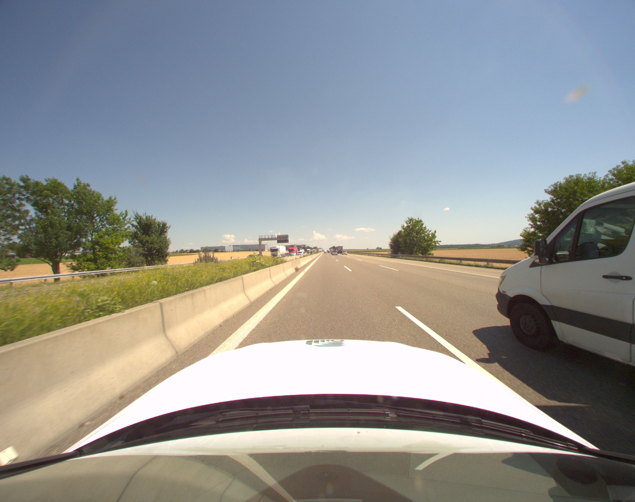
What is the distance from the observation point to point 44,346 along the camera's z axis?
2.05 meters

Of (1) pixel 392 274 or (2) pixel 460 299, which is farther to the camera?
(1) pixel 392 274

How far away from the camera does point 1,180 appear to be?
2005cm

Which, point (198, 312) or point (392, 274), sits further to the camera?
point (392, 274)

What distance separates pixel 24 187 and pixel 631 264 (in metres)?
34.5

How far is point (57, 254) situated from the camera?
22135mm

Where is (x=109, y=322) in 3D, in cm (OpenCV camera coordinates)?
(-238, 81, 266)

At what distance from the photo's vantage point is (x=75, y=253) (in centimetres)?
2445

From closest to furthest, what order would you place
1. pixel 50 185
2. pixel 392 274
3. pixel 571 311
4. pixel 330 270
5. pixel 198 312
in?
pixel 571 311 → pixel 198 312 → pixel 392 274 → pixel 330 270 → pixel 50 185

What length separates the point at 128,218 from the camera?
29.9 m

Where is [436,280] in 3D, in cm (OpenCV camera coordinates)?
(575, 152, 1189)

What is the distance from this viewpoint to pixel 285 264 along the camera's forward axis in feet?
48.6

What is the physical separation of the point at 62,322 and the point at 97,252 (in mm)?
31535

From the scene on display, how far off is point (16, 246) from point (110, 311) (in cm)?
2936

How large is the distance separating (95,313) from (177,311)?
0.99 m

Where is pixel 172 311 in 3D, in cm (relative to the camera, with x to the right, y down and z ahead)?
(-235, 95, 373)

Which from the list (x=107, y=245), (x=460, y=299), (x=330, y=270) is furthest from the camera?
(x=107, y=245)

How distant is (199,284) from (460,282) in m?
10.8

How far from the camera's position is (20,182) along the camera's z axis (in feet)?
66.3

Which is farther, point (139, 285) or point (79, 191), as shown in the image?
point (79, 191)

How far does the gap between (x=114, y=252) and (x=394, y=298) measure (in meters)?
33.3

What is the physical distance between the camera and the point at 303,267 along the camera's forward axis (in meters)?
22.0

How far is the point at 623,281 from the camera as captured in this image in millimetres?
2532
